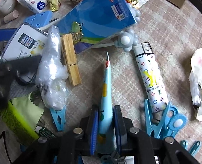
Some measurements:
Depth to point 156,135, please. 10.3 centimetres.
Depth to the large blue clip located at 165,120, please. 10.4 centimetres.
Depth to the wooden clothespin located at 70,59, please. 12.0 centimetres.
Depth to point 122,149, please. 6.3 centimetres.
